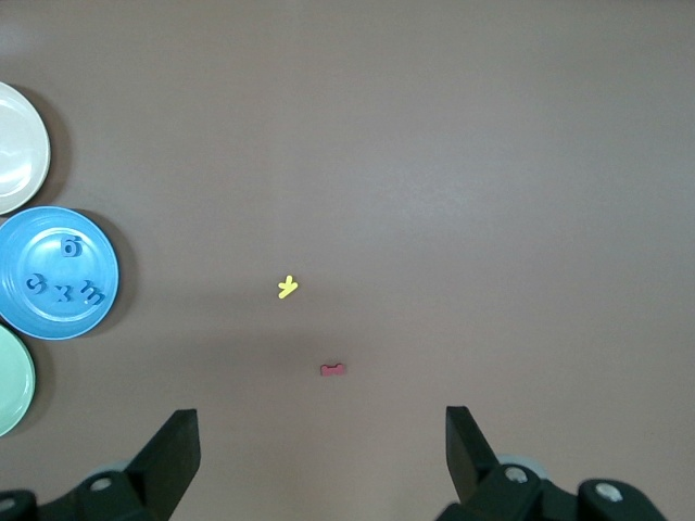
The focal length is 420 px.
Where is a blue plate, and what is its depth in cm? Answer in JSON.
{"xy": [59, 265], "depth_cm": 63.1}
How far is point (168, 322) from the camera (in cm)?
64.2
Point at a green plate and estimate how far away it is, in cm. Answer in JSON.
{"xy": [17, 377], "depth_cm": 63.1}
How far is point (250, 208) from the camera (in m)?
0.628
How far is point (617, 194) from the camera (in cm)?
62.1
